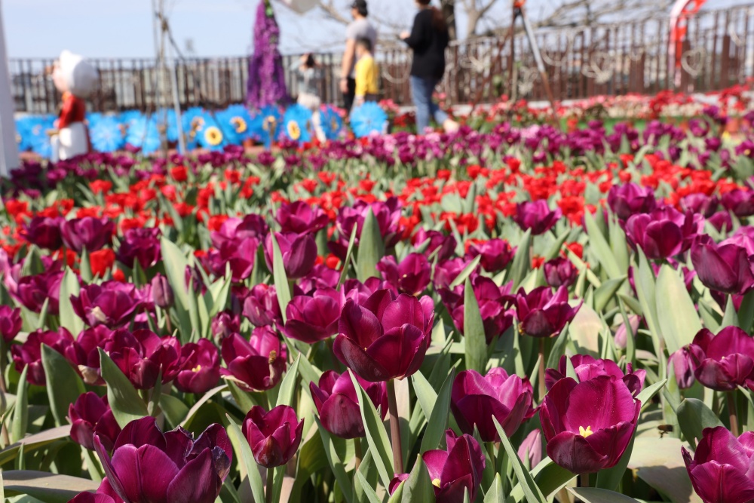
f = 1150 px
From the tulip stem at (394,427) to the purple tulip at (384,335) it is 0.093 meters.
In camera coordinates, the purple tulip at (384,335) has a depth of 0.794 meters.
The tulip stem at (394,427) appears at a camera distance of 0.852 meters.
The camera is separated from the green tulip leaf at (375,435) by 0.871 meters.
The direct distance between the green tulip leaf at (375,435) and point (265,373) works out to 0.153 meters.
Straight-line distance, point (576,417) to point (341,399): 0.181 meters.
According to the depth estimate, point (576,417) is 0.799 meters from the camera.
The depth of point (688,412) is 0.912 meters.
